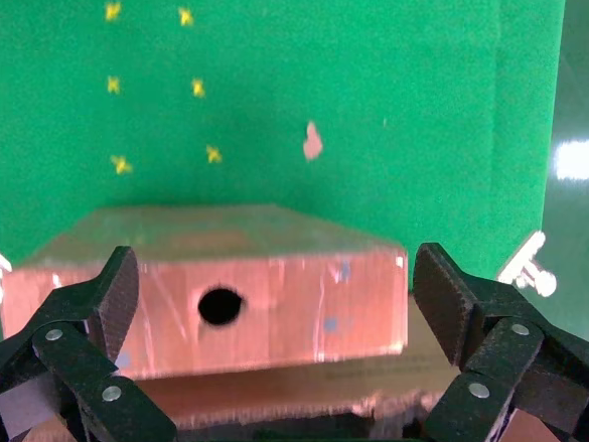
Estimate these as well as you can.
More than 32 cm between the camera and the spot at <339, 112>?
yes
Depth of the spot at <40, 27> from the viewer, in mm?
It's roughly 347 mm from the lens.
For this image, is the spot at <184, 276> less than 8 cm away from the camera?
no
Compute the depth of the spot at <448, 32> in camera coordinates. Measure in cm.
Roughly 42.9 cm.
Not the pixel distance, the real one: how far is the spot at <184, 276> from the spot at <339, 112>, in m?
About 0.281 m, straight-line.
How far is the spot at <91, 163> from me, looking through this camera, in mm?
Around 371 mm.
